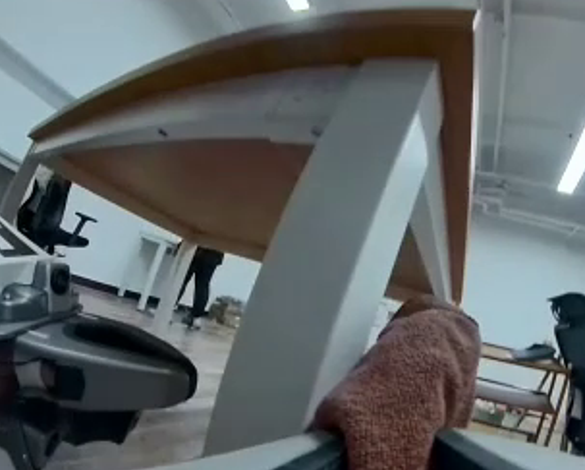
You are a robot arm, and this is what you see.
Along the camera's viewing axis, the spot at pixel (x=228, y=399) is 129 millimeters out.
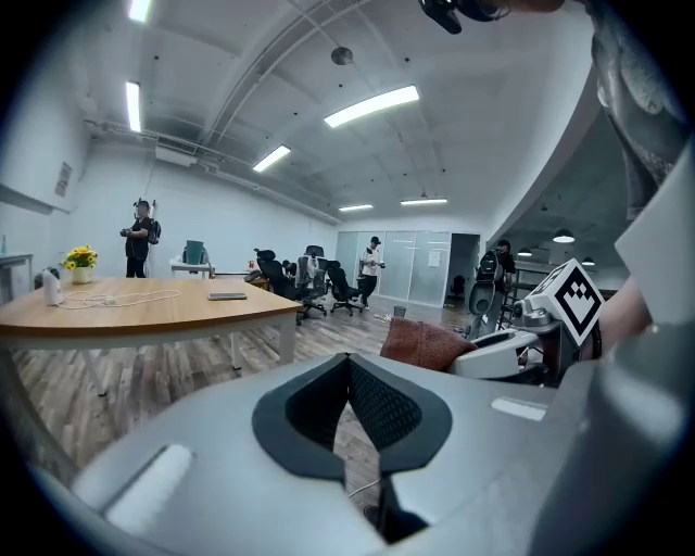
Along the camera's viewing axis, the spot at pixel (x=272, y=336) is 1819 millimeters out.
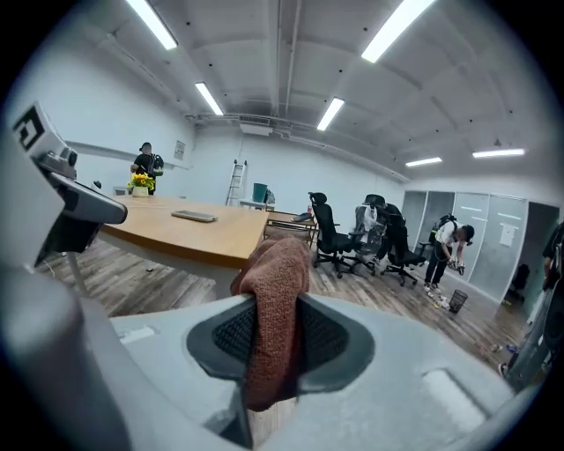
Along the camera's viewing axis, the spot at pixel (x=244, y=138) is 3795 millimeters out.
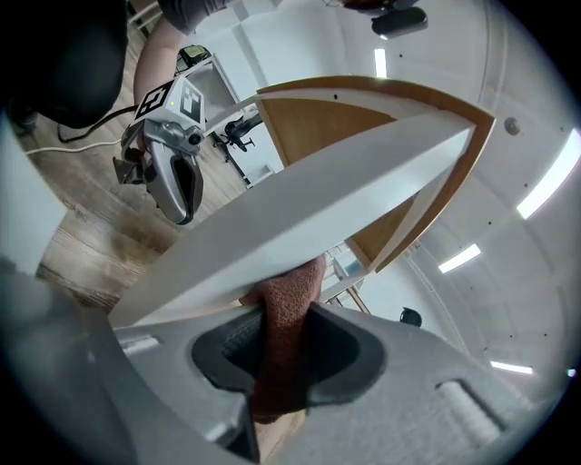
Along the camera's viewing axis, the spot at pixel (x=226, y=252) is 71 millimeters out.
